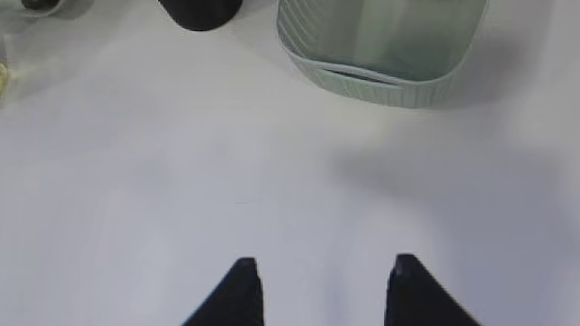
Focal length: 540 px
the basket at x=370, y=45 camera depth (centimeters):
49
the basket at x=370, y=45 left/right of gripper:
right
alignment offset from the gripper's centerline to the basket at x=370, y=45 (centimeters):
right by 5, down by 4
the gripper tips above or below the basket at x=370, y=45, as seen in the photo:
below
